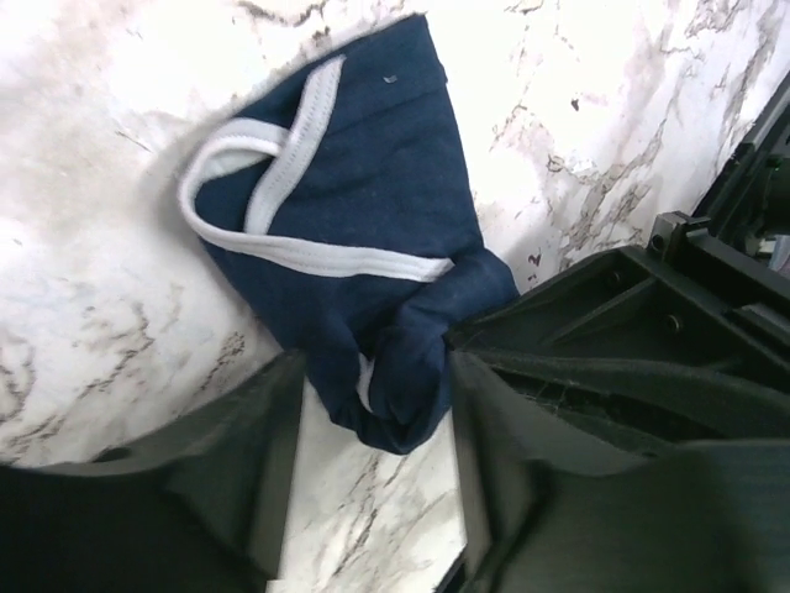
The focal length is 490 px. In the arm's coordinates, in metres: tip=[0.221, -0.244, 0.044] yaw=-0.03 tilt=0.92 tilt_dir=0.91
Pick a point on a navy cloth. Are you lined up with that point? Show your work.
Navy cloth: at (385, 182)
Going straight down, the gripper lands at: (352, 353)
Offset right in the picture ≈ 0.019 m
Offset up in the picture ≈ 0.056 m
Picture right, in the arm's axes = (cos(yaw), sin(yaw)) = (cos(-0.03), sin(-0.03)) = (1.000, -0.030)
Picture up, in the arm's axes = (-sin(yaw), cos(yaw)) = (0.030, 1.000)
Move = offset right * picture right + offset up * picture up = 0.019 * (1.000, -0.030) + 0.056 * (0.030, 1.000) = (0.021, 0.055) m
Target = tip + move = (0.221, -0.244) + (0.021, 0.055) = (0.242, -0.189) m
Distance to move = sqrt(0.021^2 + 0.055^2) = 0.059 m
Lined up (within 0.02 m)? 0.059 >= 0.02, so no
